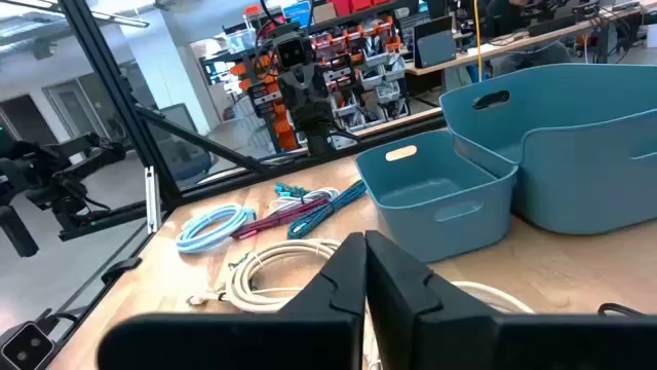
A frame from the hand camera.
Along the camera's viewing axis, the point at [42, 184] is 0.718m out.
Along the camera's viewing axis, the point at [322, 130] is 0.737m out.
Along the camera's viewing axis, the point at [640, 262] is 0.272m out.
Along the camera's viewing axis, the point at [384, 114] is 2.502m out.
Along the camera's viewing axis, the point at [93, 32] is 0.638m out.
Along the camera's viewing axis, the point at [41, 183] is 0.716m out.
